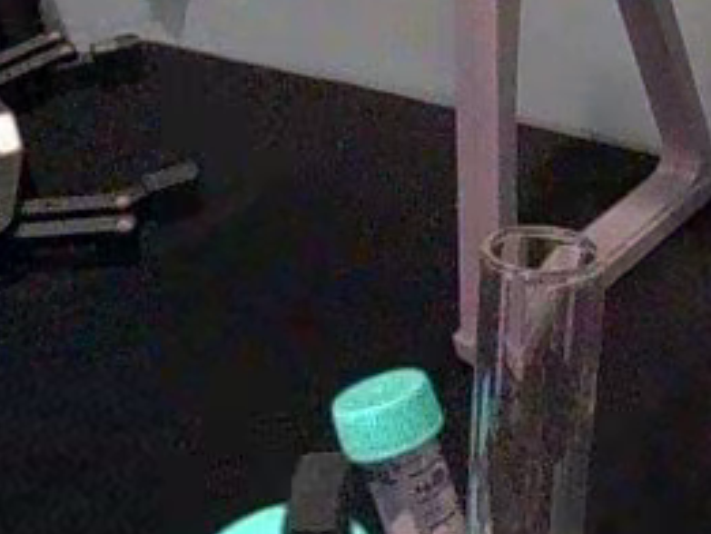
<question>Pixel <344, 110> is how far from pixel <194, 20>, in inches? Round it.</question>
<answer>8 inches</answer>
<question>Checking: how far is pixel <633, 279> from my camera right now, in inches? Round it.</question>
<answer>18 inches</answer>
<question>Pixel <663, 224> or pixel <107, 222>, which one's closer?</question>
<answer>pixel <107, 222></answer>
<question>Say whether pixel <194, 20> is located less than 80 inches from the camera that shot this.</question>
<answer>yes</answer>
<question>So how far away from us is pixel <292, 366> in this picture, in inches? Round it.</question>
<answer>18 inches</answer>
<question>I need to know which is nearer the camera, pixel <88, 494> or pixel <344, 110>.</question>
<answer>pixel <88, 494></answer>
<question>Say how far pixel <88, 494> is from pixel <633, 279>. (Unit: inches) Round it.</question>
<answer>9 inches</answer>
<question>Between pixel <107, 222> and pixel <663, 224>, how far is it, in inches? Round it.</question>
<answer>10 inches</answer>
